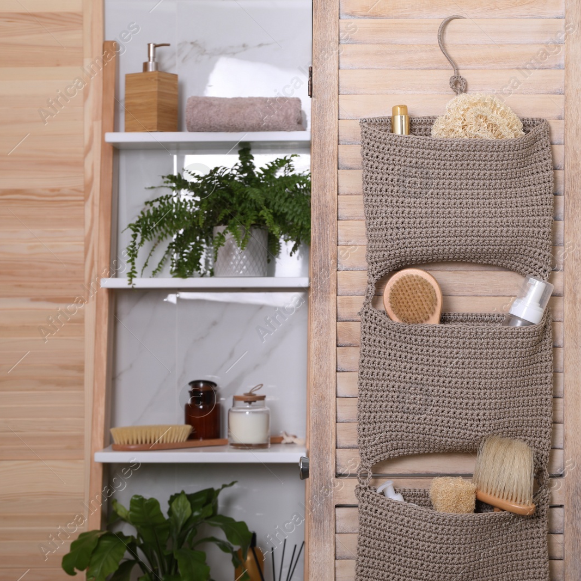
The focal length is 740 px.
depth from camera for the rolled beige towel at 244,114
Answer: About 125.5 centimeters
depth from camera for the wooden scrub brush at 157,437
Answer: About 129.1 centimeters
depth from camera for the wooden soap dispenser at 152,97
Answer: About 129.5 centimeters
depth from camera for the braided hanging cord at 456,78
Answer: About 106.3 centimeters
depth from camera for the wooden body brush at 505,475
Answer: About 101.0 centimeters
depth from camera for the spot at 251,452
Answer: About 125.8 centimeters
